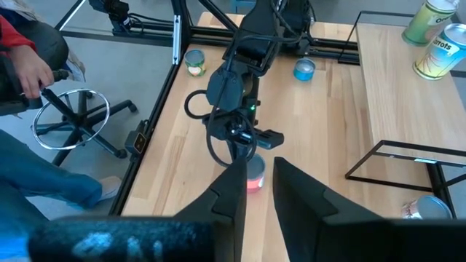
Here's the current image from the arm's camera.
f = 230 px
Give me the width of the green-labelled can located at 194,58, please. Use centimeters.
Approximately 5.6 cm.
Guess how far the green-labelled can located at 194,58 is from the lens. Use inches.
I'd say 28.4 in.
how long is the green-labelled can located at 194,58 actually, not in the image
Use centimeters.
Around 8.0 cm long.
